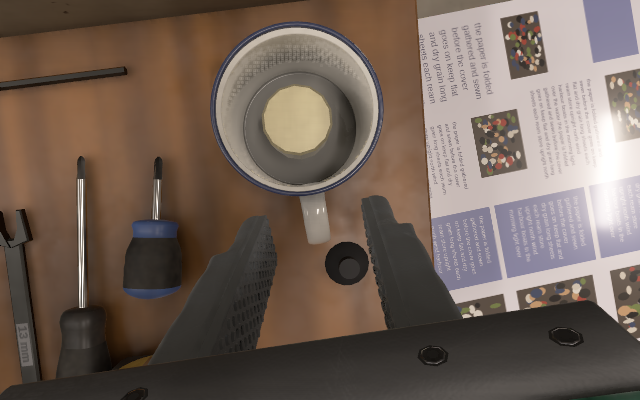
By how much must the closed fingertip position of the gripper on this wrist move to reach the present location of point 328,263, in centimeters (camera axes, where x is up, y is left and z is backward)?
(-3.1, -0.7, -10.2)

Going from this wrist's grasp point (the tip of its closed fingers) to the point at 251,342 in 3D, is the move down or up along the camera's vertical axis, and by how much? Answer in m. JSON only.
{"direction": "down", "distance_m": 0.030}

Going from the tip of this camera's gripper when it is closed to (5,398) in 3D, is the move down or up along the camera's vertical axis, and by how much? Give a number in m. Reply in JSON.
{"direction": "down", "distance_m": 0.023}

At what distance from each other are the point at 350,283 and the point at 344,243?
0.095ft

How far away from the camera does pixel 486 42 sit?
680mm

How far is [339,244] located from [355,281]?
29mm

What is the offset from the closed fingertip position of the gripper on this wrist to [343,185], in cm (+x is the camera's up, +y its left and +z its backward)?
(2.4, -1.8, -10.3)

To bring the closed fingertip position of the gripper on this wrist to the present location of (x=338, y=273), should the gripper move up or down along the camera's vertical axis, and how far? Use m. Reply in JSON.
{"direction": "down", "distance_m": 0.038}

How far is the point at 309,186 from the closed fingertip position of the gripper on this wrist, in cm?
3.4

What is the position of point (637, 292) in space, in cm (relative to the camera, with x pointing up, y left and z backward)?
(-16.2, -55.6, -70.8)

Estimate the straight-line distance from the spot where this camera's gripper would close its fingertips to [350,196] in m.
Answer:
0.107

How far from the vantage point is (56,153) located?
0.921ft

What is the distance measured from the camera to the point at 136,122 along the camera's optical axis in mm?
282

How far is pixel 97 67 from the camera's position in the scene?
0.279 metres

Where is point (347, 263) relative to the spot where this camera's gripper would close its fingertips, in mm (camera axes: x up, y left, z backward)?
(-29, -19, -87)

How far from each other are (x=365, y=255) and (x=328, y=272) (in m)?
0.029

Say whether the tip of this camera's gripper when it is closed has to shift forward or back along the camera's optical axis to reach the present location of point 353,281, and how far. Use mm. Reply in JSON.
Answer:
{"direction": "forward", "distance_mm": 103}

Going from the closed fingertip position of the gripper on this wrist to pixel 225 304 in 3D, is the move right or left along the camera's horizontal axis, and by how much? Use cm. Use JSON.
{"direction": "left", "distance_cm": 2.6}

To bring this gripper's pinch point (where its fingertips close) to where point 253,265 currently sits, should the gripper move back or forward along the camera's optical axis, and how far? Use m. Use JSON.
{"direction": "back", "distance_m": 0.040}

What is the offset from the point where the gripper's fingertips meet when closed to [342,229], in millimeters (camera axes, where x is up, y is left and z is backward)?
(-7, -17, -104)
